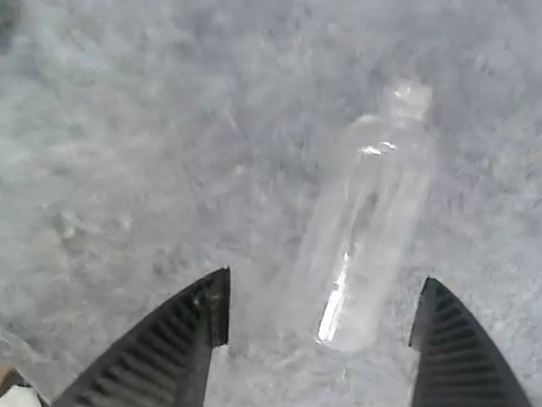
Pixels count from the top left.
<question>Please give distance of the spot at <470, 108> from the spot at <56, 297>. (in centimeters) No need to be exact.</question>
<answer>21 cm.</answer>
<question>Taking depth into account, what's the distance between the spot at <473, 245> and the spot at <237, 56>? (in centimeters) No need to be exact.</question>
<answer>15 cm.</answer>
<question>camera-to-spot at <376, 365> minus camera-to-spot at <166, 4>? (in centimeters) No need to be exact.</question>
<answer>6 cm.</answer>
